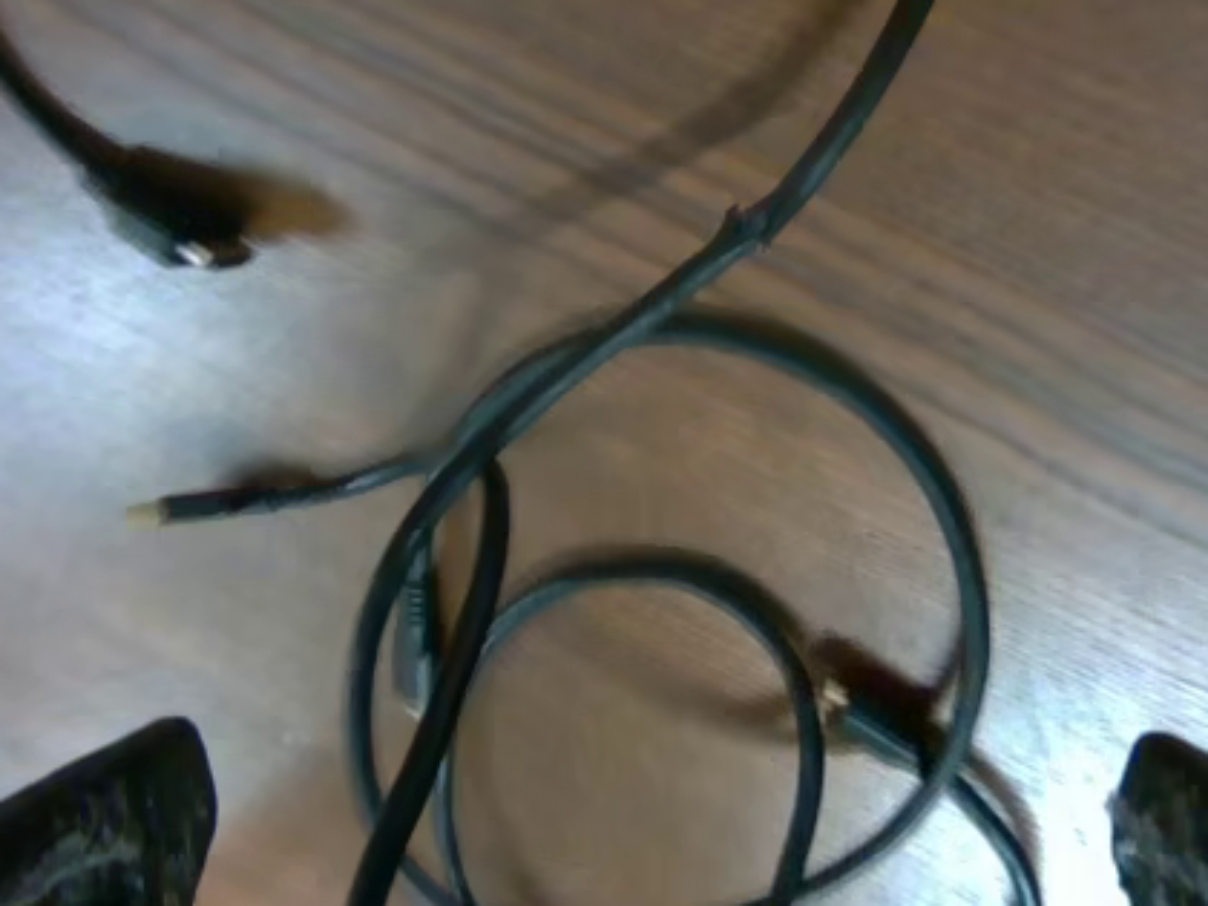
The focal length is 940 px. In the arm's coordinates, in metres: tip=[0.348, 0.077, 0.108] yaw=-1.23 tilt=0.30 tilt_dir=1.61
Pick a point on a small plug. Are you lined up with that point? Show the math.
Small plug: at (176, 205)
Going straight down, the gripper lands at: (829, 433)
Error right in the image ≈ -0.160 m
Error up in the image ≈ 0.044 m
Image right, in the arm's axes = (cos(yaw), sin(yaw)) = (cos(-1.23), sin(-1.23)) = (0.334, -0.942)
Image up, in the arm's axes = (-sin(yaw), cos(yaw)) = (0.942, 0.334)
Move = error right · image right + error up · image up = -0.160 · (0.334, -0.942) + 0.044 · (0.942, 0.334) = (-0.012, 0.165) m
New position = tip + move = (0.348, 0.077) + (-0.012, 0.165) = (0.336, 0.242) m
Distance to move = √((-0.012)² + 0.165²) = 0.165 m
Lined up (within 0.02 m)? 0.165 ≥ 0.02, so no
